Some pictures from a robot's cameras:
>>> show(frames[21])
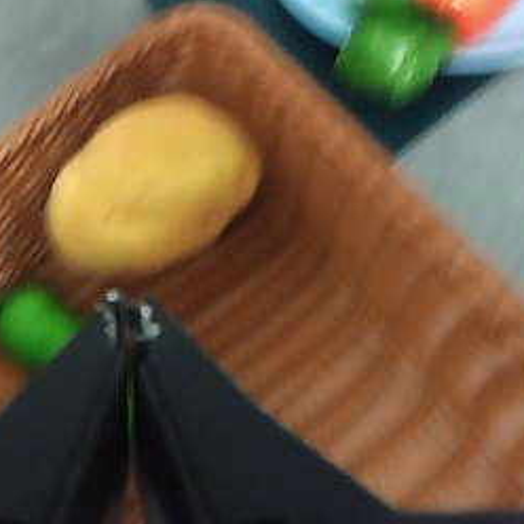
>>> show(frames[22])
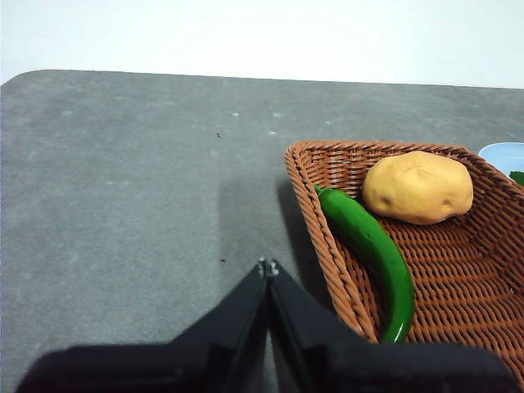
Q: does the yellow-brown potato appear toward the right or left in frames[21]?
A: Left
